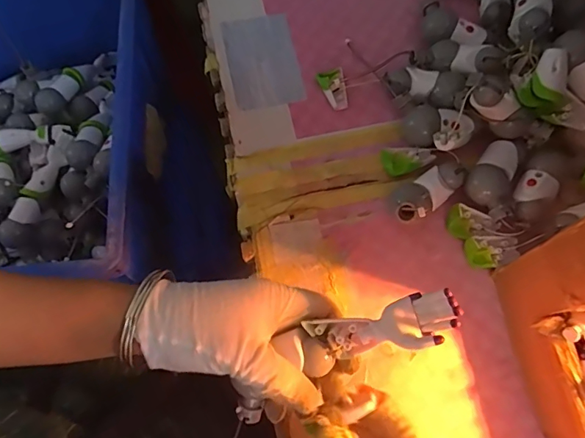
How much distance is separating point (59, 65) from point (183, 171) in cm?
24.1

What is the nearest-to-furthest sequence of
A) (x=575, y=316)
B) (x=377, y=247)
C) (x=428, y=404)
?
(x=575, y=316), (x=428, y=404), (x=377, y=247)

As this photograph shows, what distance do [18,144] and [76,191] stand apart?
0.113 metres

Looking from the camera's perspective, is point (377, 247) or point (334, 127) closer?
point (377, 247)

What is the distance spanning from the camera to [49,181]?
0.563m

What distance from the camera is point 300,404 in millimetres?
276

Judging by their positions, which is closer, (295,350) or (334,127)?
(295,350)

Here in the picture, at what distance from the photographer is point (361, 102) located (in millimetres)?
455

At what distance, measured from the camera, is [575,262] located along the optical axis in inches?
11.54

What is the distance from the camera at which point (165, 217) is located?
607mm

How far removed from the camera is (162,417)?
41.2 cm

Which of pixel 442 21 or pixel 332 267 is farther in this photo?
pixel 442 21

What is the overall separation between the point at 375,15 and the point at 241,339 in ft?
1.255

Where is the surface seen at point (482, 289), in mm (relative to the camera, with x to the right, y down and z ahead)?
(160, 59, 397)

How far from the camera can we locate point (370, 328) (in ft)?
0.921

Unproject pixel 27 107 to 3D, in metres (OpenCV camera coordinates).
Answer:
(-0.366, -0.154, 0.649)

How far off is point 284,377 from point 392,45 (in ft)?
1.175

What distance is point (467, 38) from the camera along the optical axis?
0.447 m

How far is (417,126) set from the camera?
16.77 inches

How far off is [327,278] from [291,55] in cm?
23.2

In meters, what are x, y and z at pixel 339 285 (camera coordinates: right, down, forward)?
(0.039, 0.056, 0.397)

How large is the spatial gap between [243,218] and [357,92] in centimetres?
16.5

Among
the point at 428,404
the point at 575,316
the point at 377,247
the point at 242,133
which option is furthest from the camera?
the point at 242,133
